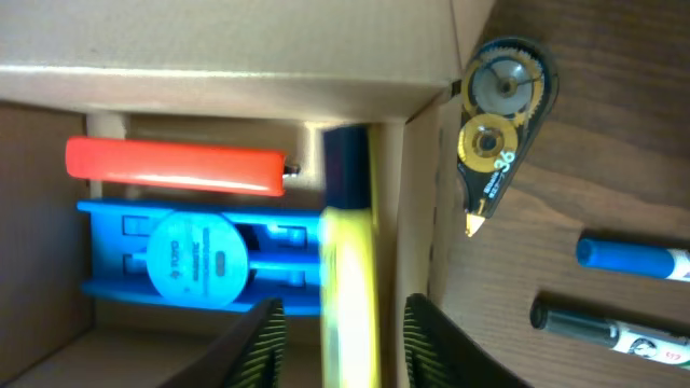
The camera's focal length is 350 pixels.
Determine the left-right offset of the blue-capped whiteboard marker near (x=636, y=259) from the fingertips. Measure in cm. Roughly is fine. Use a full sentence.
The left-right offset of the blue-capped whiteboard marker near (x=636, y=259) with respect to the end effector is 15 cm right.
Along the line the hand is pointing, how far ahead of the fingertips does the blue-capped whiteboard marker near (x=636, y=259) lie, in cm? Roughly is fine. Use a full sentence.
Along the gripper's pointing direction, the blue-capped whiteboard marker near (x=636, y=259) lies ahead of the fingertips by 7 cm.
